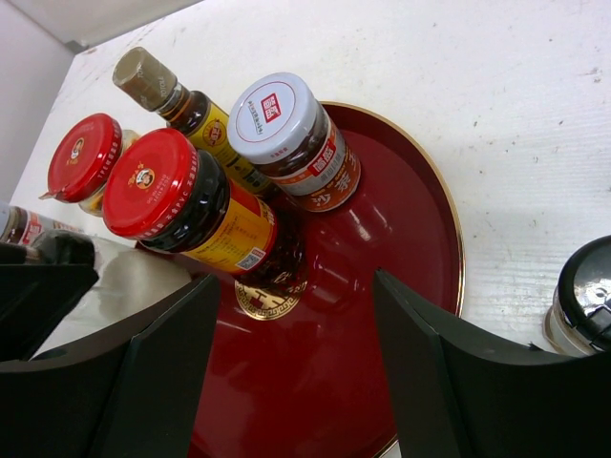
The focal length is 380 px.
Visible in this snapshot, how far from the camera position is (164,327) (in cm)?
9.4

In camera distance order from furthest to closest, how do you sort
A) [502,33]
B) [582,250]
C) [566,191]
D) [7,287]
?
[502,33]
[566,191]
[7,287]
[582,250]

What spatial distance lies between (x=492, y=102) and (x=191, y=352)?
26.8cm

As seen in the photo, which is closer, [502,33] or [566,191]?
[566,191]

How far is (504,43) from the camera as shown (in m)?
0.285

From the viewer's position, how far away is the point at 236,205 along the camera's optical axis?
0.229 meters

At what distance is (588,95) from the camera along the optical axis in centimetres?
24.4

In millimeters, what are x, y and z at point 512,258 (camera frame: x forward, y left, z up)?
(232, -127, -16)

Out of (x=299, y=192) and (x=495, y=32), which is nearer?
(x=299, y=192)

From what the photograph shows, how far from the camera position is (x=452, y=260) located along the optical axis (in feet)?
0.775

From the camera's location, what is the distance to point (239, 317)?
0.310m

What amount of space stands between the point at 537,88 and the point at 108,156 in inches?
11.57

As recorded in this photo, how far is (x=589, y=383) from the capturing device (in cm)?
3.9

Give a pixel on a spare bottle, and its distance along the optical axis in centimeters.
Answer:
(586,291), 12.1 centimeters

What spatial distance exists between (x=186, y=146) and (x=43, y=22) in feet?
2.431

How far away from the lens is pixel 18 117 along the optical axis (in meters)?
0.674

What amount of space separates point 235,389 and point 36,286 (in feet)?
0.506

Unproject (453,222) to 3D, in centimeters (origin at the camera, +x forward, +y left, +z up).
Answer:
(23.0, -9.0, 0.6)
